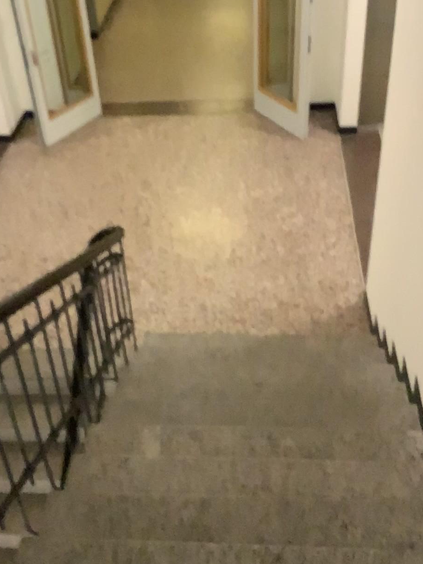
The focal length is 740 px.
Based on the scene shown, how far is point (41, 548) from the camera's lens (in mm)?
2514

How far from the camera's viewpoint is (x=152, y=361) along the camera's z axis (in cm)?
474

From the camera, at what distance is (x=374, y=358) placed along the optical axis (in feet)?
15.4

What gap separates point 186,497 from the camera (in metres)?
2.90

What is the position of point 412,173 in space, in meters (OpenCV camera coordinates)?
(0.96, -0.52, 3.59)

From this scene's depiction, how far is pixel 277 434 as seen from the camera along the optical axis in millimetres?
3523

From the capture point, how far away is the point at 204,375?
4.44 meters

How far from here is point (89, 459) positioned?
328cm

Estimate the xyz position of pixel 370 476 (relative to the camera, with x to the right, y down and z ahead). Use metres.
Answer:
(0.65, 0.79, 3.07)

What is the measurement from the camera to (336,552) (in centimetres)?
251

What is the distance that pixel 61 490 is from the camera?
2.97m
